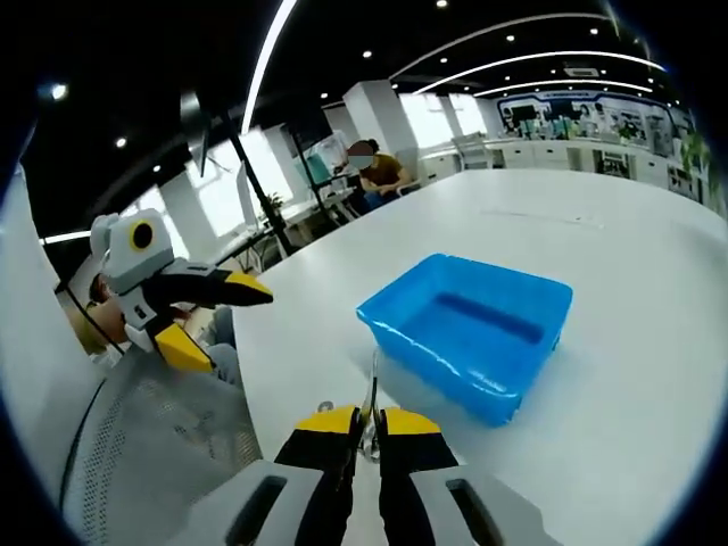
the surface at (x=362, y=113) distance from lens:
330.6 centimeters
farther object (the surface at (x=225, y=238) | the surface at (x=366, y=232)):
the surface at (x=225, y=238)
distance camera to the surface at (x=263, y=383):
26.8 centimeters
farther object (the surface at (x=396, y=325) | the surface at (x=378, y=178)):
the surface at (x=378, y=178)
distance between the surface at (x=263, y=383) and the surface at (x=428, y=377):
20.4 centimeters
